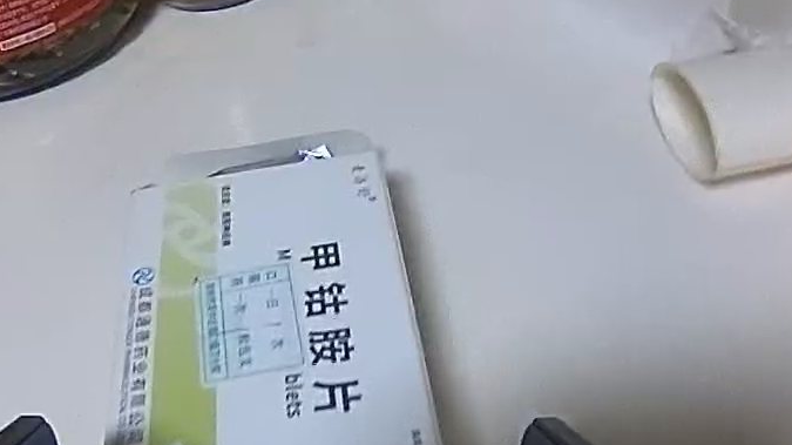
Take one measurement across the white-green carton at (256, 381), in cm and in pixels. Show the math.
Actual size ≈ 6.6 cm
Edge pixels: (118, 400), (422, 360)
Size in pixels = sqrt((422 - 118)^2 + (400 - 360)^2) = 307 px
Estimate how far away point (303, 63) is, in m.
0.330
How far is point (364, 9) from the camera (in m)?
0.353
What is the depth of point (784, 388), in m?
0.188
